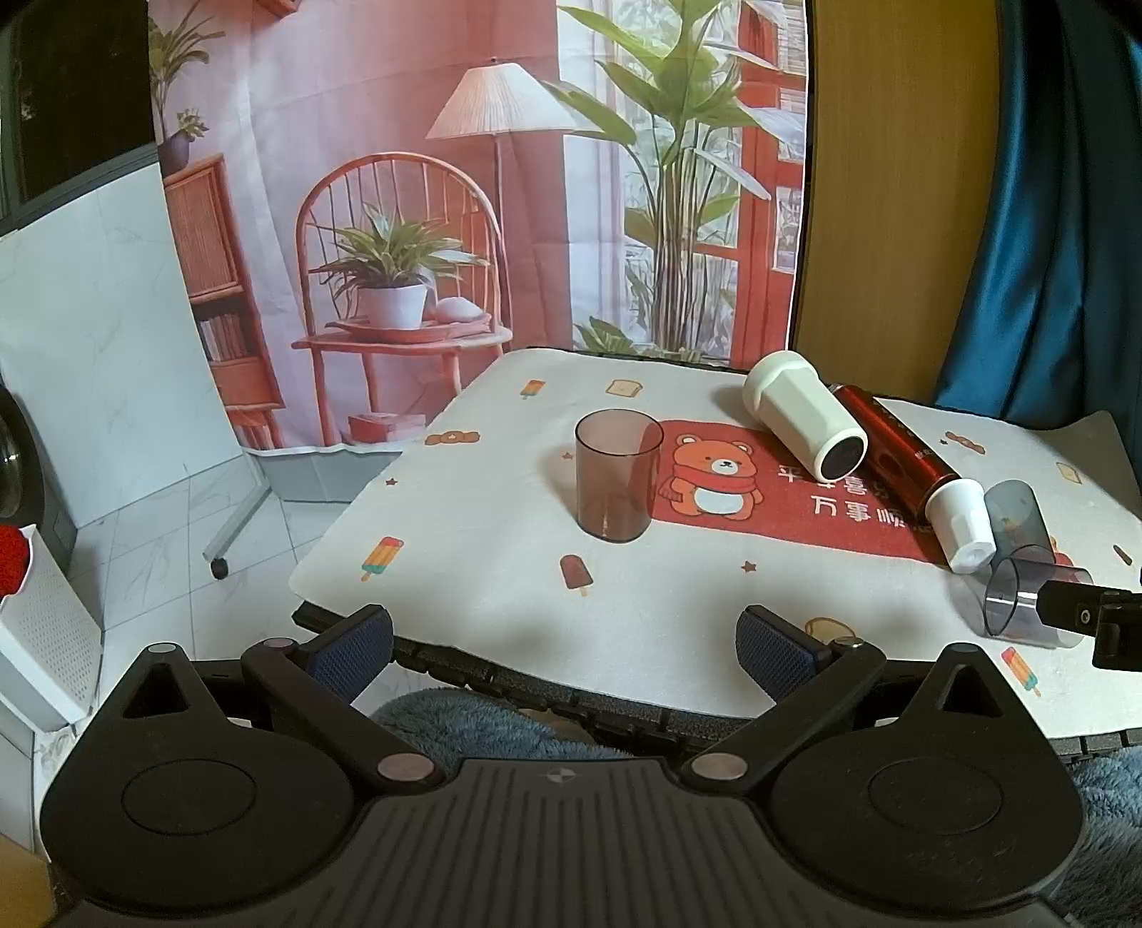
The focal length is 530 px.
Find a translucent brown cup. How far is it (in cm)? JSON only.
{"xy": [616, 442], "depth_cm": 42.5}
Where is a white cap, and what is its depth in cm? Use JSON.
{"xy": [957, 510], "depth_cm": 37.8}
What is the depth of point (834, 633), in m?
0.35
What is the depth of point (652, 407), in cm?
62.0
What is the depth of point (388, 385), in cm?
100.6
